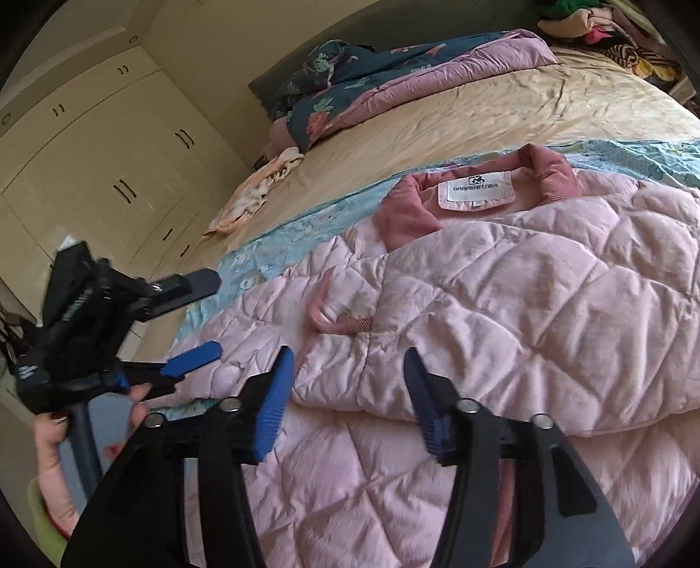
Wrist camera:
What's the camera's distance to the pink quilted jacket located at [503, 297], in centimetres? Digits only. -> 14.6
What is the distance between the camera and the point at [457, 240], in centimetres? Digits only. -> 20.5
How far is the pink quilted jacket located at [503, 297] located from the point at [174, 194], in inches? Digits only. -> 96.3
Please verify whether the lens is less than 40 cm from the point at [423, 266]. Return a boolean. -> True
